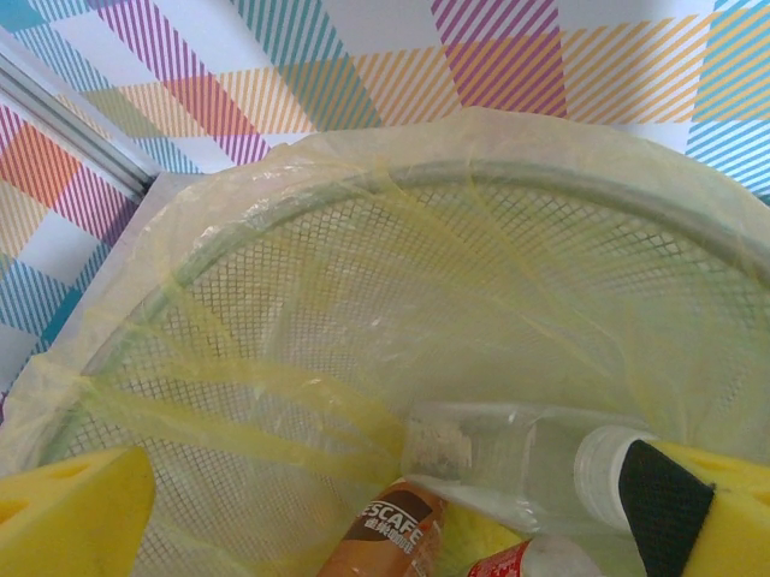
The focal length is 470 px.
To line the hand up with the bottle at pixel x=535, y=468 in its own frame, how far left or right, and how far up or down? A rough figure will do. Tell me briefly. You'd move 7 centimetres right and 10 centimetres down.
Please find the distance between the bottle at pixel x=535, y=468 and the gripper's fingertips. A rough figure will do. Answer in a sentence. The separation between the fingertips and the bottle at pixel x=535, y=468 measures 16 centimetres.
